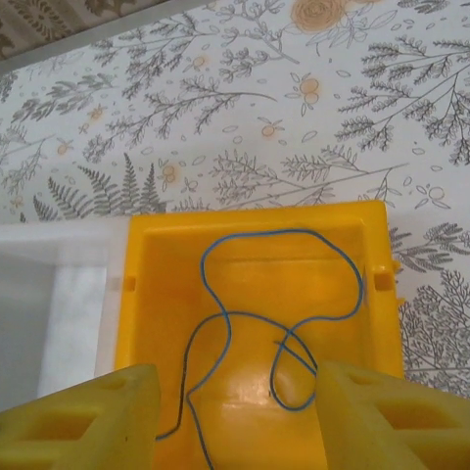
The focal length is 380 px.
the yellow bin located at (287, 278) forward separation from fingertips along the tool axis	5 inches.
required lateral move for the yellow bin	Right.
